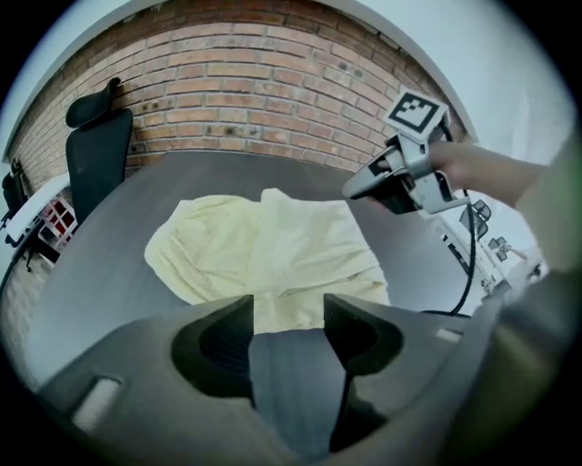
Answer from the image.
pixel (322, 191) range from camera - 40.7 cm.
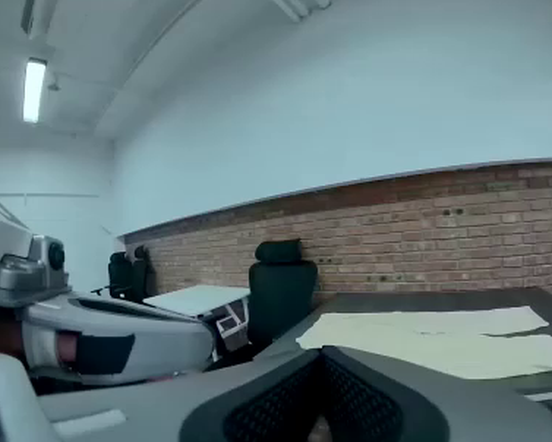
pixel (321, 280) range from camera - 139.4 cm.
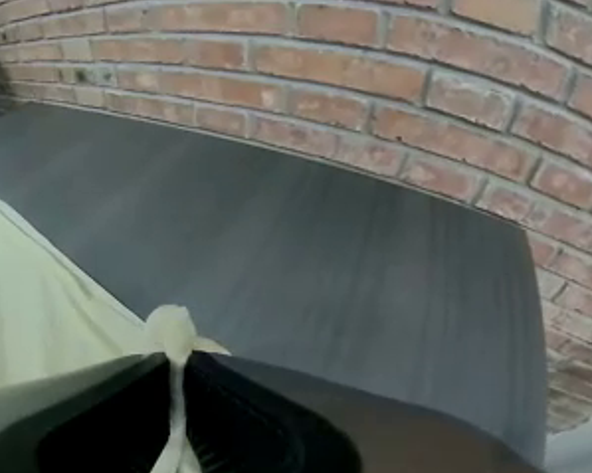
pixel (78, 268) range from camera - 27.8 cm.
